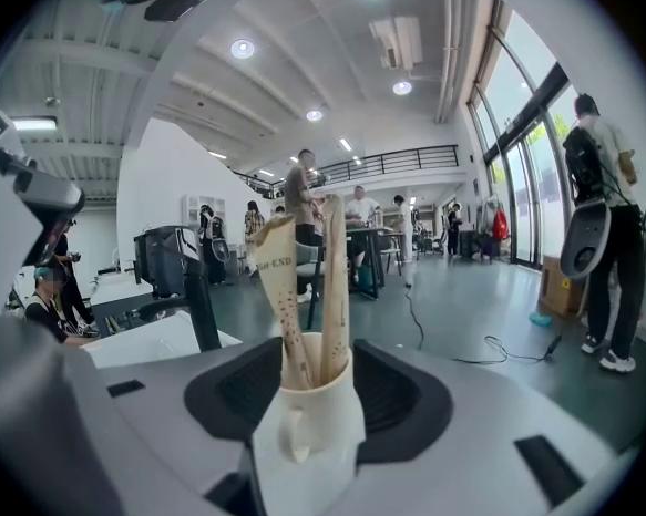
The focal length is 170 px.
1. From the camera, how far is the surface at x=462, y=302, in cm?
141.5 cm
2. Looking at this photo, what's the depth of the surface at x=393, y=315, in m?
1.379 m
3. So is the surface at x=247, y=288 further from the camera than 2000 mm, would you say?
yep
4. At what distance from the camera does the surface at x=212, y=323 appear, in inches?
9.7 in
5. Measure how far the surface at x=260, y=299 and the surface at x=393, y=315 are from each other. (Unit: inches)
64.4 in
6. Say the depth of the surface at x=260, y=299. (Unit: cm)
212.2 cm
